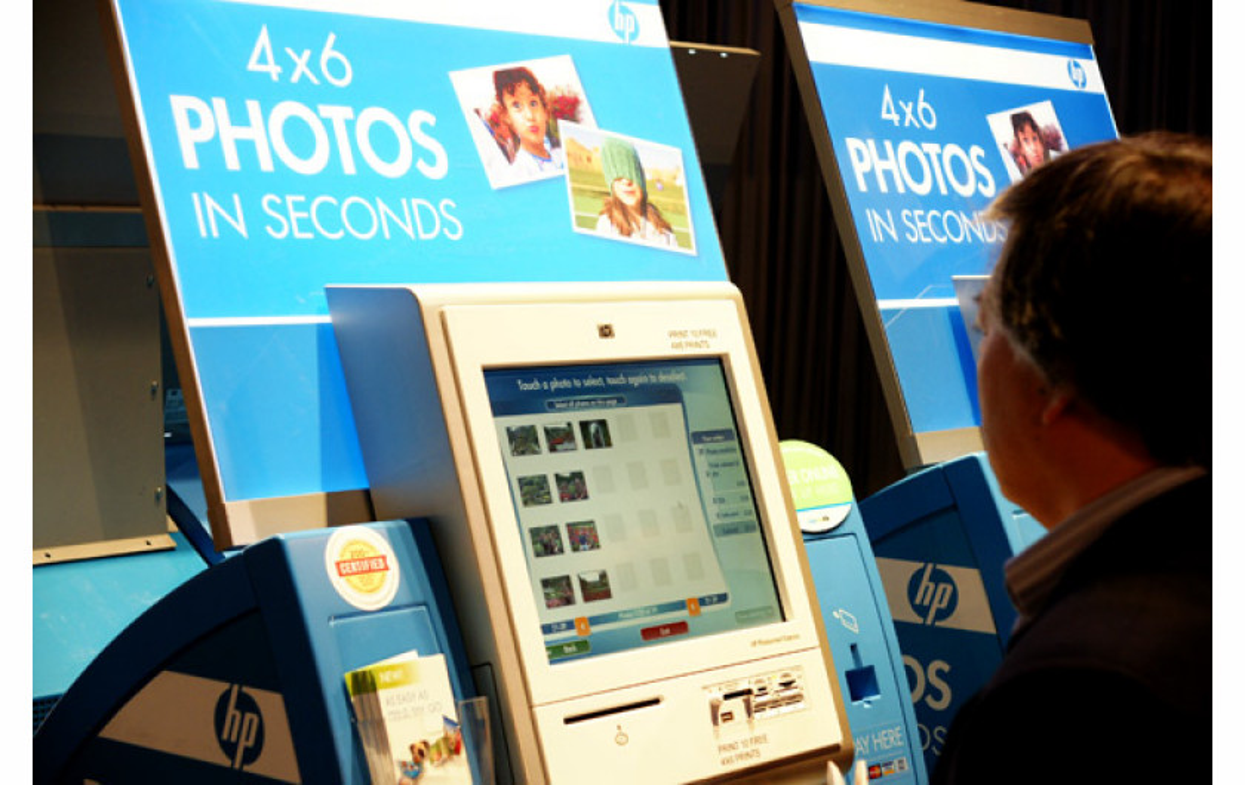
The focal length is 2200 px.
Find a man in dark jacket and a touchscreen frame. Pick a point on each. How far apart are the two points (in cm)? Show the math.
Man in dark jacket: pixel (1101, 473), depth ≈ 158.4 cm
Touchscreen frame: pixel (623, 347), depth ≈ 208.6 cm
Offset across the image ≈ 35.8 cm
Depth offset = 208.6 - 158.4 = 50.2 cm
Distance = √(offset across the image² + depth offset²) = √(35.8² + 50.2²) = 61.7 cm
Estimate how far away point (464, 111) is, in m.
2.32
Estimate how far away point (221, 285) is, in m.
2.09
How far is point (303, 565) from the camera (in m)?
1.86
